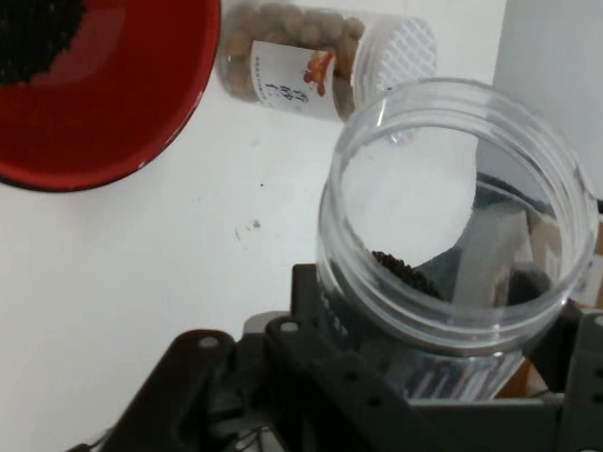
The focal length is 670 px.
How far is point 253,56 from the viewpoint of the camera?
39.4cm

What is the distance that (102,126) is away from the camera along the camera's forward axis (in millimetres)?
318

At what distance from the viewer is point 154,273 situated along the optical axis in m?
0.42

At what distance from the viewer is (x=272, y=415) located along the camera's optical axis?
5.56 inches

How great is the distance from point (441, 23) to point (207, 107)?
310 mm

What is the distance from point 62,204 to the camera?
357mm

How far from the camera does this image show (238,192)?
18.32 inches

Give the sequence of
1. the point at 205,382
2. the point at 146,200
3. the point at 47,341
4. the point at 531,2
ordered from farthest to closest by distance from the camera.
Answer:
the point at 531,2, the point at 146,200, the point at 47,341, the point at 205,382

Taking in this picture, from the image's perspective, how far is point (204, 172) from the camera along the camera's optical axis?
0.43m

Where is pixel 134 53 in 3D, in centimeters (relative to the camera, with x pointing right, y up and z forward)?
(-8.2, 8.6, 33.5)

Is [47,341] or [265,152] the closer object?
[47,341]

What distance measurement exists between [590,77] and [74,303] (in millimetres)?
838

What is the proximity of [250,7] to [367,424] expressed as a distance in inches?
14.24

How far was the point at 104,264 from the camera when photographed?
0.39 meters

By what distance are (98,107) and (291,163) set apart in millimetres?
201

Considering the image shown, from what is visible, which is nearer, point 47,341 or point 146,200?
point 47,341

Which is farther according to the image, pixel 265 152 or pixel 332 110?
pixel 265 152

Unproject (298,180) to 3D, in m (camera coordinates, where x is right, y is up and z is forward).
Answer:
(-0.003, 0.035, 0.518)

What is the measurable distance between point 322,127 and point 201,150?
13.0cm

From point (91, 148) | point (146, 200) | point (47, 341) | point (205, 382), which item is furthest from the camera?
point (146, 200)

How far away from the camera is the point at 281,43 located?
1.255ft

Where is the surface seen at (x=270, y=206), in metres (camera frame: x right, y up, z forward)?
(-0.023, 0.015, 0.497)

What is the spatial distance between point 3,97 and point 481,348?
249 mm
